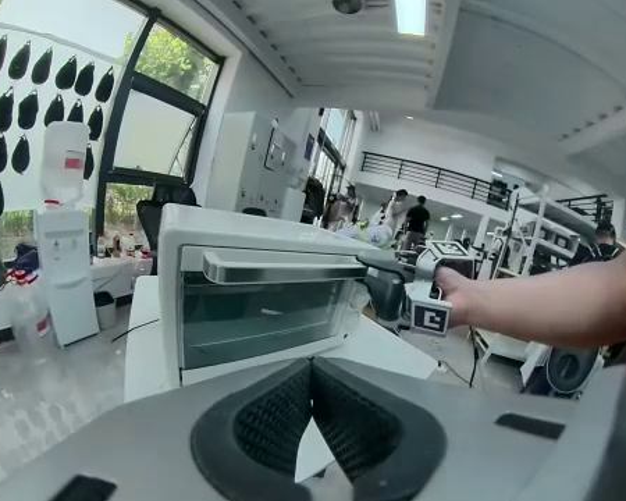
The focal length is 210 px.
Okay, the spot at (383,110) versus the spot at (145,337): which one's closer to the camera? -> spot at (145,337)
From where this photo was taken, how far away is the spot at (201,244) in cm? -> 24
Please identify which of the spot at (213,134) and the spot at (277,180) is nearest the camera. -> spot at (213,134)
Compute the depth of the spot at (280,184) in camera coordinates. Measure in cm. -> 245
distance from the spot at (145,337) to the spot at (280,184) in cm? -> 231
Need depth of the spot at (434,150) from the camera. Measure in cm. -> 458
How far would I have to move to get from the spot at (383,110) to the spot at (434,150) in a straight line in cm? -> 306
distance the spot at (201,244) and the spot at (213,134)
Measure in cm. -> 224
